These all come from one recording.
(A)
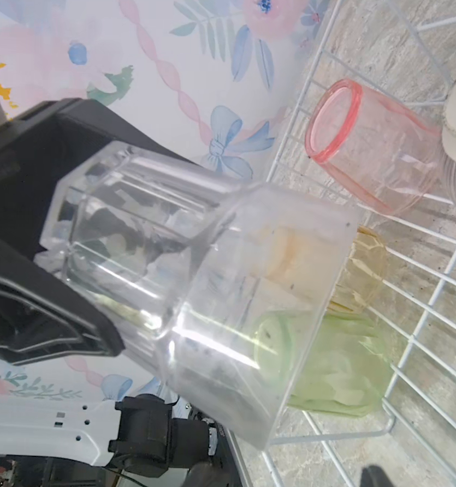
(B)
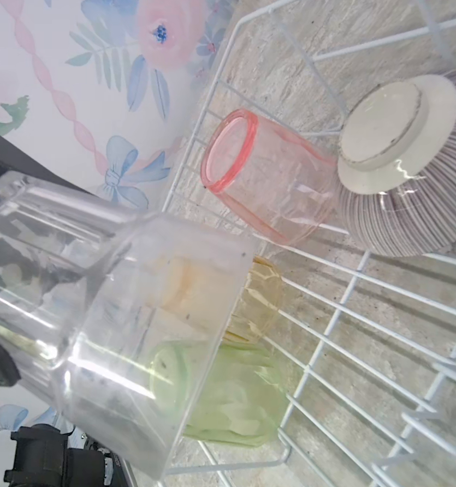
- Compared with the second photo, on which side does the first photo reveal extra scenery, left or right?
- left
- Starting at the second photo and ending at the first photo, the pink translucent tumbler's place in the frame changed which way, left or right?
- right
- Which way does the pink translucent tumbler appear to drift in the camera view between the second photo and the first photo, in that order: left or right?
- right
